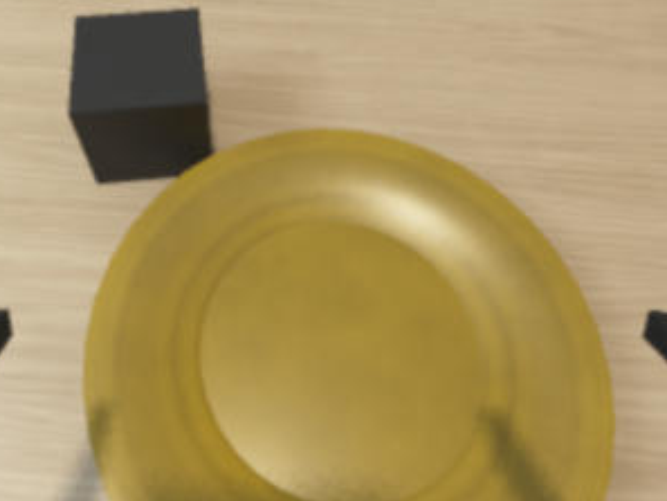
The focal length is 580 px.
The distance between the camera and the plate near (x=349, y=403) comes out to 8.4 inches.
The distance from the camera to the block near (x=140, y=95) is 7.8 inches.
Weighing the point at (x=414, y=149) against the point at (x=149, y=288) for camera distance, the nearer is the point at (x=149, y=288).
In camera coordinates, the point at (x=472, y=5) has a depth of 12.3 inches.
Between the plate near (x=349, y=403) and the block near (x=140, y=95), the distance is 5.2 inches.
